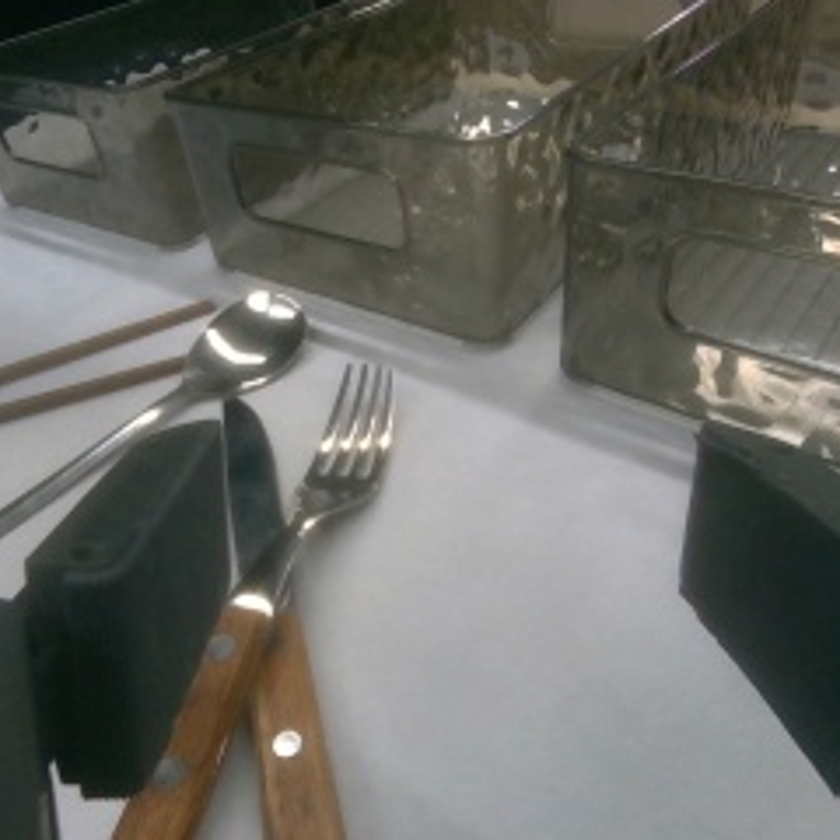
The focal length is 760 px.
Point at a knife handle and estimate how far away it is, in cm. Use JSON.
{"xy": [299, 796], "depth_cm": 14.5}
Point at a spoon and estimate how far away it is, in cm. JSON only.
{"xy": [246, 348], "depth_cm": 28.1}
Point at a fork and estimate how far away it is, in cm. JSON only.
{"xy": [341, 484], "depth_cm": 22.6}
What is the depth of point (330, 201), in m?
0.317
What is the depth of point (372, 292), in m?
0.292
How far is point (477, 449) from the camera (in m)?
0.236
